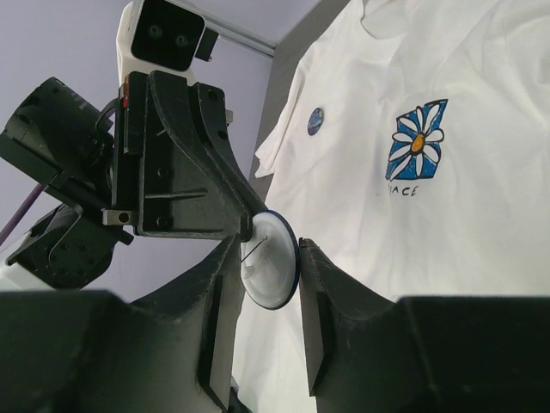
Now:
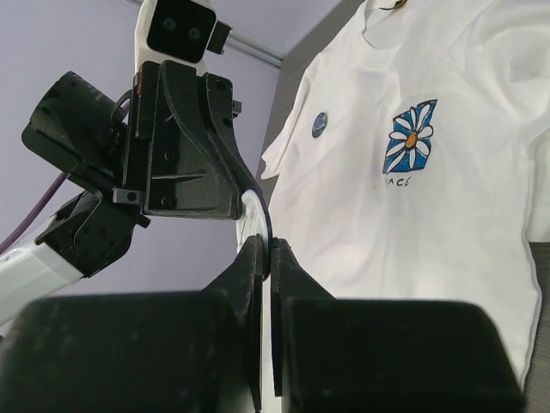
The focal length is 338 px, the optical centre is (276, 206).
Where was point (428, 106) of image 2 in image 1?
[437, 106]
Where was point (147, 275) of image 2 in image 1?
[139, 280]
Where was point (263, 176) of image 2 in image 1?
[257, 175]
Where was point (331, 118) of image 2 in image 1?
[328, 114]
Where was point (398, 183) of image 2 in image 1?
[403, 192]
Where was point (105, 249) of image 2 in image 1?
moved
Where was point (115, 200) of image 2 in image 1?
moved
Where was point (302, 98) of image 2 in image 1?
[297, 91]
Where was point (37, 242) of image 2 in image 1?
moved
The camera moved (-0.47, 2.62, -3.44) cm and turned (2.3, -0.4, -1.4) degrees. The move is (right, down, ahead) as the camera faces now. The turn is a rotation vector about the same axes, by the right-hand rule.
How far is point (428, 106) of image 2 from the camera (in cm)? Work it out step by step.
Match in image 1: (437, 106)
Lens distortion: small
With the camera's turn undone = (437, 106) rotated by (-2.3, 0.4, 1.4) degrees = (440, 124)
Disparity in y = 124 - 106 = 18 px
Pixels from centre = 124 - 206 = -82 px
Depth = (focal length * move down - pixels from centre * move ahead) / disparity = (338 * 2.62 - (-82) * (-3.44)) / 18 = (885.56 - 282.08) / 18 = 603.48 / 18 = 33.5 cm
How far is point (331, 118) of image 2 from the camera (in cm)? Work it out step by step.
Match in image 1: (328, 114)
Lens distortion: small
With the camera's turn undone = (328, 114) rotated by (-2.3, 0.4, 1.4) degrees = (332, 130)
Disparity in y = 130 - 118 = 12 px
Pixels from centre = 130 - 206 = -76 px
Depth = (focal length * move down - pixels from centre * move ahead) / disparity = (338 * 2.62 - (-76) * (-3.44)) / 12 = (885.56 - 261.44) / 12 = 624.12 / 12 = 52.0 cm
